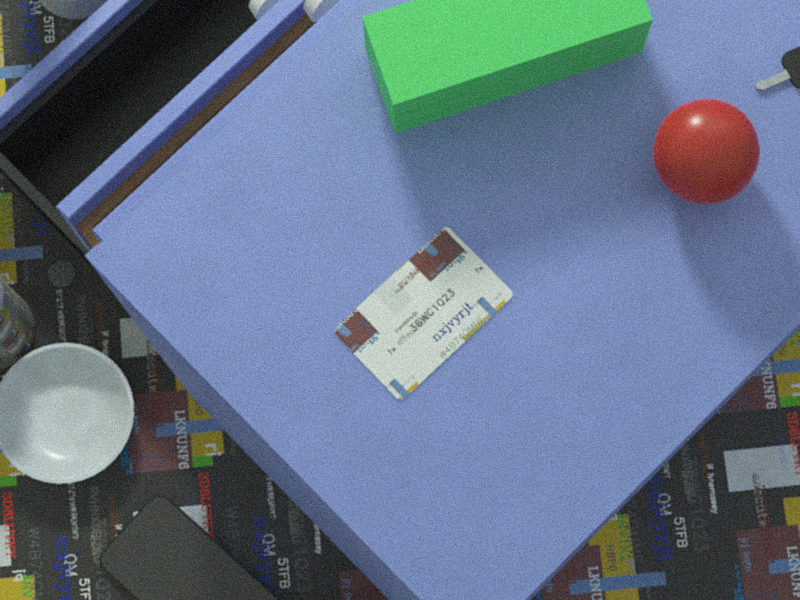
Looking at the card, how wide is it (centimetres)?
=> approx. 5.3 cm
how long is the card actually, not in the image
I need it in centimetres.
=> approx. 8.6 cm
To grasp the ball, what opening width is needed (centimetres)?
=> approx. 5.5 cm
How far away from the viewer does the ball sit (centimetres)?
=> approx. 98.4 cm
